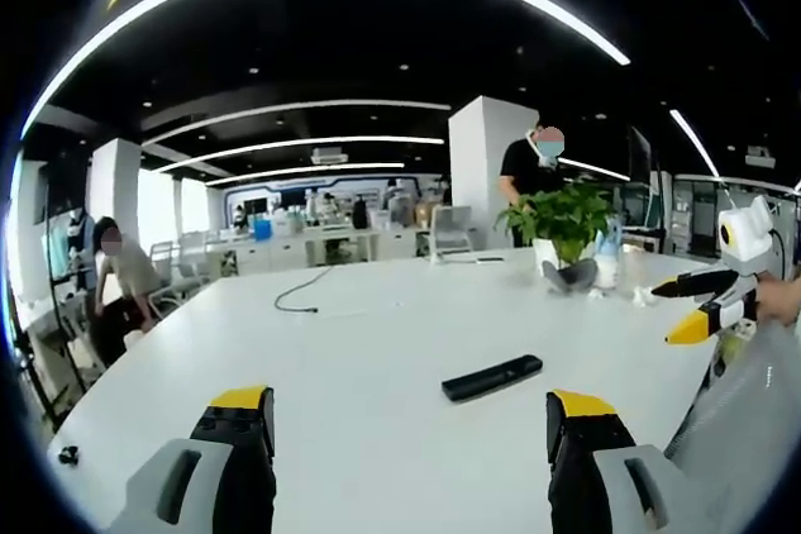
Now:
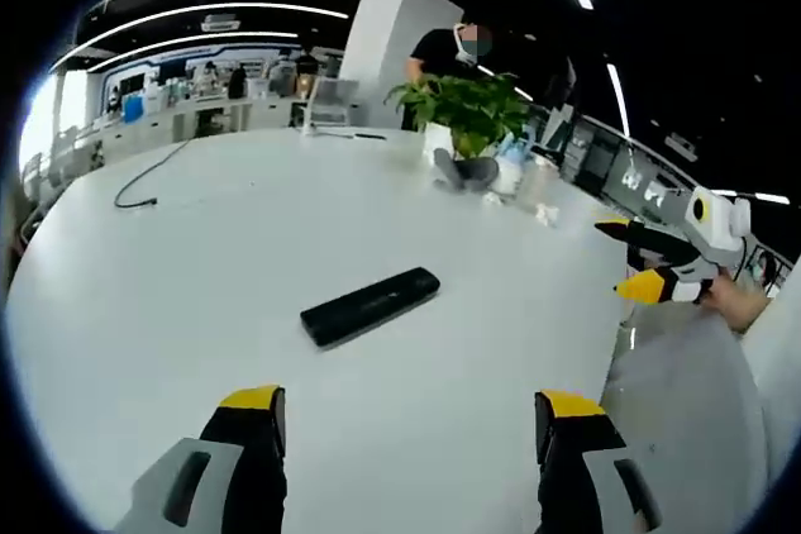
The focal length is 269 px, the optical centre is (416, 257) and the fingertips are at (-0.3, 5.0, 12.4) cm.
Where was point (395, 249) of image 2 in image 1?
[513, 344]
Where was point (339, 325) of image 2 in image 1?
[469, 389]
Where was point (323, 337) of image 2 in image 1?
[457, 397]
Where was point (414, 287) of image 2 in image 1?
[525, 367]
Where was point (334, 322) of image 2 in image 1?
[466, 388]
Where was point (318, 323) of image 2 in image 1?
[454, 389]
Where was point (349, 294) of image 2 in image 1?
[477, 372]
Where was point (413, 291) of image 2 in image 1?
[524, 369]
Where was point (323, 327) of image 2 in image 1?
[458, 391]
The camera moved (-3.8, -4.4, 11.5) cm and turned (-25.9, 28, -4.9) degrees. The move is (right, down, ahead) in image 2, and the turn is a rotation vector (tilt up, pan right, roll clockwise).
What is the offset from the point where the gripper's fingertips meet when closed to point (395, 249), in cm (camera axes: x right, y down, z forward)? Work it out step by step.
In image 1: (513, 344)
Lens distortion: too large to triangulate
Depth ≈ 34.7 cm
Right of the camera = (x - centre x) * depth / focal length = (395 - 416) * 34.7 / 269 = -2.7 cm
Down from the camera = (y - centre y) * depth / focal length = (249 - 257) * 34.7 / 269 = -1.0 cm
Offset = (right, down, depth) - fingertips = (-2.7, -1.0, 34.7) - (-0.3, 5.0, 12.4) = (-2.4, -6.0, 22.3) cm
If I closed now, would that point be between the fingertips? no
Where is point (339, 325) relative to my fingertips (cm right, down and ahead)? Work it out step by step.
In image 1: (469, 389)
Lens distortion: too large to triangulate
Depth ≈ 21.7 cm
Right of the camera ≈ -6.5 cm
Down from the camera ≈ 5.8 cm
Offset = (right, down, depth) - fingertips = (-6.5, 5.8, 21.7) - (-0.3, 5.0, 12.4) = (-6.2, 0.8, 9.3) cm
If I closed now, would that point be between the fingertips? no
